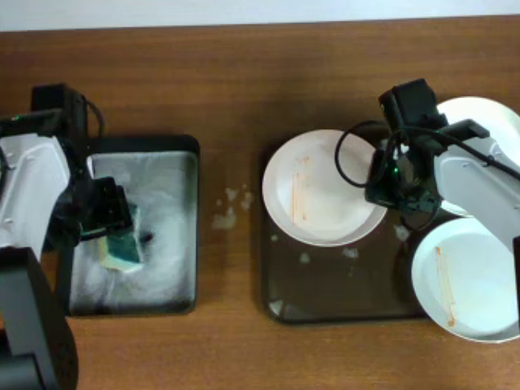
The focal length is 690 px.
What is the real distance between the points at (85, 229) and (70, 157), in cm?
15.9
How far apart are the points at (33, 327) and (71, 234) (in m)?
0.334
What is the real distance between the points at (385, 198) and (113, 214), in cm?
33.6
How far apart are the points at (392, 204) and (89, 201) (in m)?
0.370
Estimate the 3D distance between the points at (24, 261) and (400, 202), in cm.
50.3
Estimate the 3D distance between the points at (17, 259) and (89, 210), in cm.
30.9
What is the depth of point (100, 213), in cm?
83.1
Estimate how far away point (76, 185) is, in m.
0.735
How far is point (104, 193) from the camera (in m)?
0.843
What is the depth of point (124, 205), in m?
0.861
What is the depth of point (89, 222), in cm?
81.6
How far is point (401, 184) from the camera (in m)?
0.835
